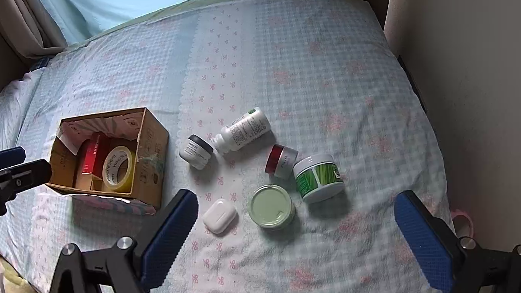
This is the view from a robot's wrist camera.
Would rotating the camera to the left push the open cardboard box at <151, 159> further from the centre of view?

no

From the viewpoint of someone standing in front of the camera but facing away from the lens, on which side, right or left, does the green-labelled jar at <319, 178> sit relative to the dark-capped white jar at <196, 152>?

right

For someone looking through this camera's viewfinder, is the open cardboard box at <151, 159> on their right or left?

left

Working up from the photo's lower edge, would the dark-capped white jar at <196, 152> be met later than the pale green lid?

yes

